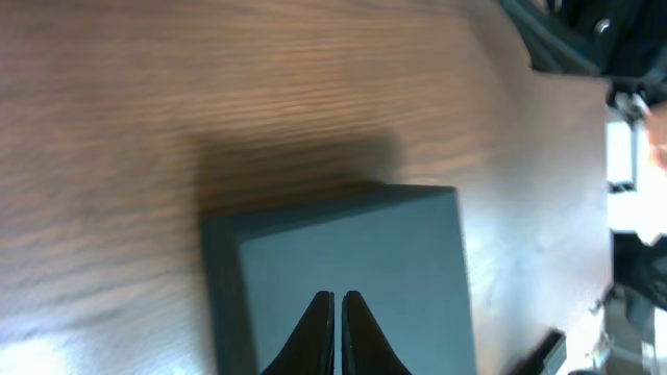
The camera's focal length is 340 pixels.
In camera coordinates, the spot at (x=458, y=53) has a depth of 42.8 cm.
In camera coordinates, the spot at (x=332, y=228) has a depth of 21.8 cm.
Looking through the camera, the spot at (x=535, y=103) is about 55.9 cm away.
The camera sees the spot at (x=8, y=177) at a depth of 18.8 cm.
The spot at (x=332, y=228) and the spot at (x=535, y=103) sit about 50.5 cm from each other.
